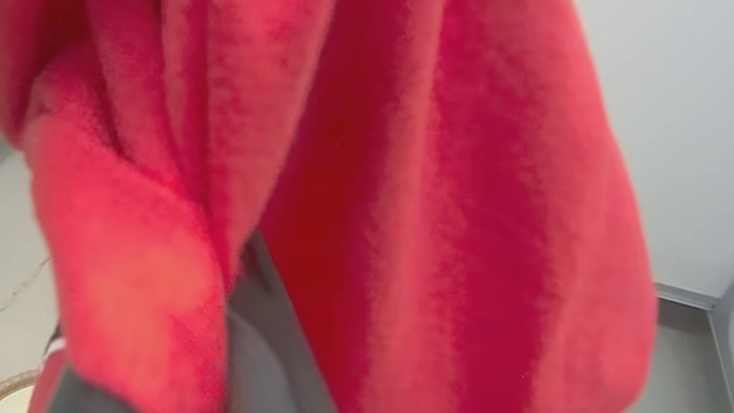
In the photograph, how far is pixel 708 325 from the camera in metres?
0.81

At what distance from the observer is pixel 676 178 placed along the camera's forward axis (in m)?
0.65

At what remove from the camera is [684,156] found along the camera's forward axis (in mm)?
637

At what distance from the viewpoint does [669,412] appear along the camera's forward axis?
720 mm

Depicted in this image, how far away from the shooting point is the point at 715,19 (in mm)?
552

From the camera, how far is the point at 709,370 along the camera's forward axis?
2.524 feet

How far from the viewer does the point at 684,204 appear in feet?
2.19

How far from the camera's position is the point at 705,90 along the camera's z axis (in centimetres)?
59.0

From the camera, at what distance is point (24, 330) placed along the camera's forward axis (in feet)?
2.08
